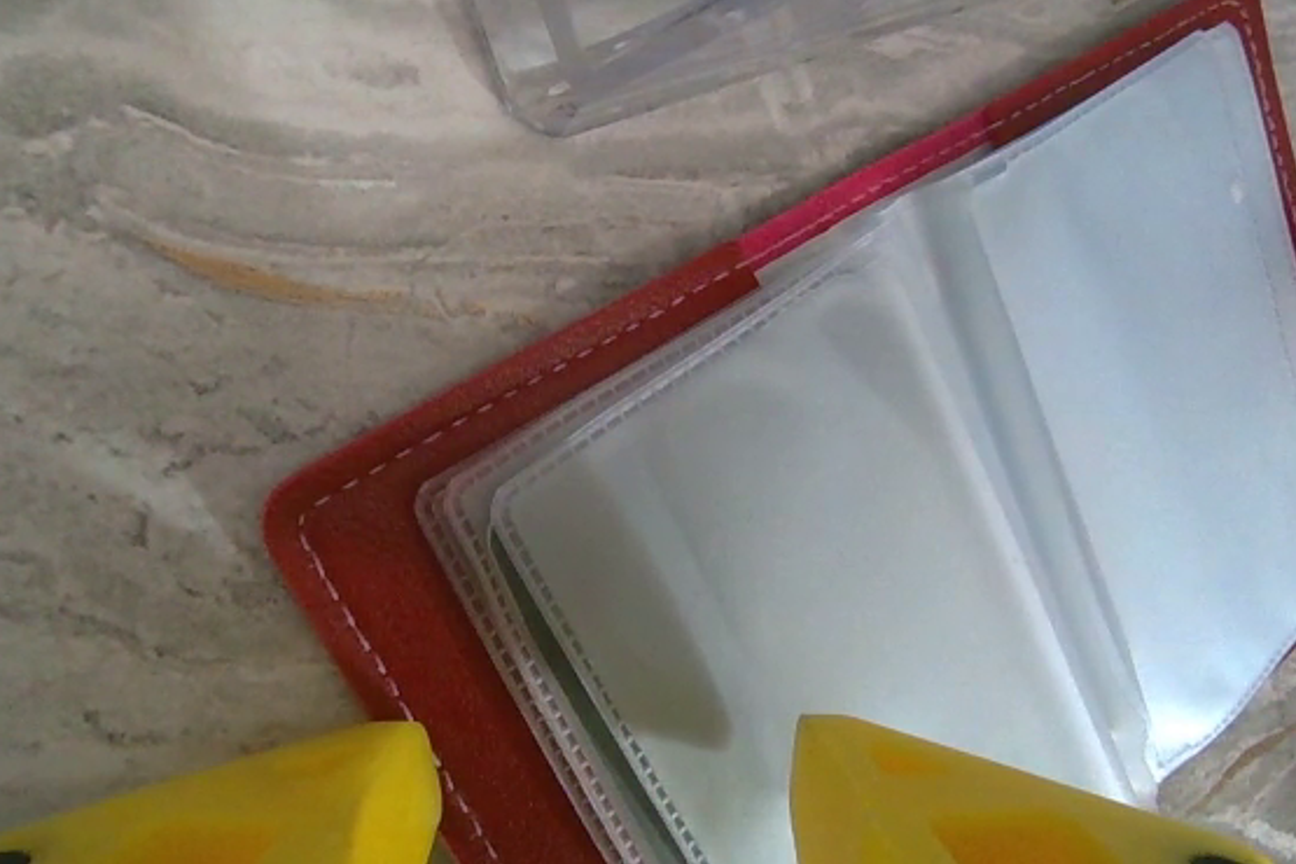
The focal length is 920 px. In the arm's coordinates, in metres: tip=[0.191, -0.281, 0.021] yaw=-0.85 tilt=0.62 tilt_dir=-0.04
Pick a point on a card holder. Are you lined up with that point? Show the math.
Card holder: pixel (883, 444)
Where the gripper would land, going straight down: (589, 754)
Error right in the picture ≈ 0.038 m
Error up in the picture ≈ 0.032 m
Picture right, in the arm's axes = (cos(yaw), sin(yaw)) = (cos(-0.85), sin(-0.85)) = (0.660, -0.751)
Picture up, in the arm's axes = (-sin(yaw), cos(yaw)) = (0.751, 0.660)
Move = error right · picture right + error up · picture up = 0.038 · (0.660, -0.751) + 0.032 · (0.751, 0.660) = (0.049, -0.007) m
New position = tip + move = (0.191, -0.281) + (0.049, -0.007) = (0.240, -0.288) m
Length of the move = √(0.049² + (-0.007)²) = 0.049 m
Lined up (within 0.02 m)? 0.049 ≥ 0.02, so no
